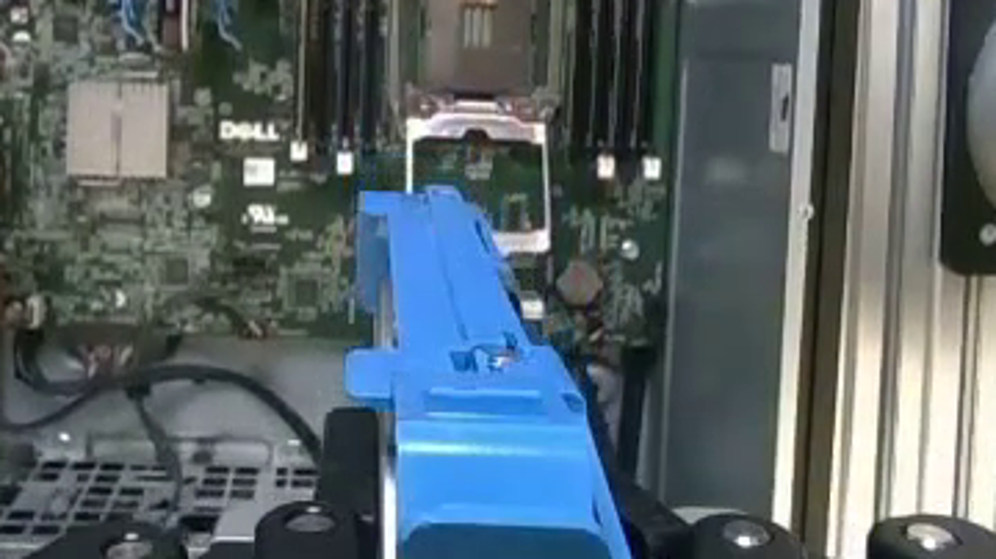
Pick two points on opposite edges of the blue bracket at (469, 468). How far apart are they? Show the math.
Actual span: about 2.3 cm
Endpoints: (395, 482), (597, 445)
Span in pixels = sqrt((597 - 395)^2 + (482 - 445)^2) = 205 px
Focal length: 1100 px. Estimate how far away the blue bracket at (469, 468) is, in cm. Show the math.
Distance = focal length * actual span / span in pixels = 1100 * 2.3 / 205 = 12.3 cm
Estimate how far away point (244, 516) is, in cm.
45.8
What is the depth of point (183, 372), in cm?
50.4
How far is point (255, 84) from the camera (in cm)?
49.7
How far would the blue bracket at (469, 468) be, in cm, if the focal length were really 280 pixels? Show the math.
Distance = focal length * actual span / span in pixels = 280 * 2.3 / 205 = 3.1 cm
